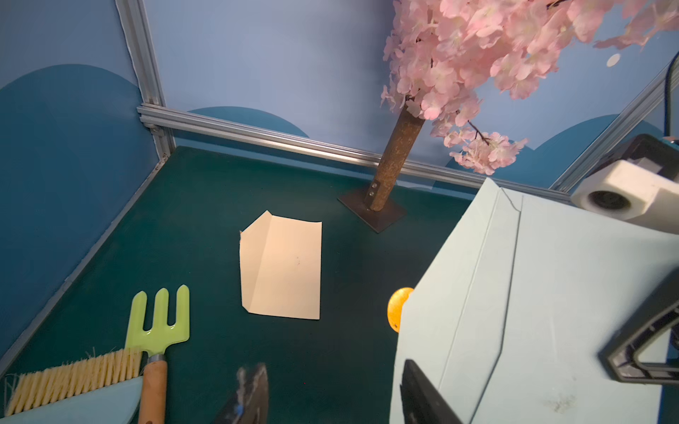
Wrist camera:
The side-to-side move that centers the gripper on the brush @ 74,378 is 0.295 m left.
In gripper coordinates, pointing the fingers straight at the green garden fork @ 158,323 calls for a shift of 0.239 m left and 0.161 m down.
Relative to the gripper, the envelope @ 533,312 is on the right.
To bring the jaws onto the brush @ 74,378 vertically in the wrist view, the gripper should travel 0.170 m down.
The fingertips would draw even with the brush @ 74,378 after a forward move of 0.106 m.
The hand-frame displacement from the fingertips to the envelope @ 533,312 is 0.128 m right, 0.025 m down and 0.052 m forward.
